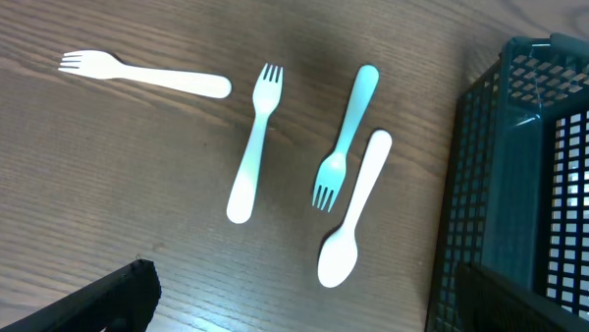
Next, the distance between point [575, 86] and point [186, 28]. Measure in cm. 38.4
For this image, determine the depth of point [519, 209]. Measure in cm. 32.1
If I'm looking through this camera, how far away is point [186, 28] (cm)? 32.3
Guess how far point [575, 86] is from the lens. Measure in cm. 29.3
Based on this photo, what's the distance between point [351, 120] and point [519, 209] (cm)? 19.8
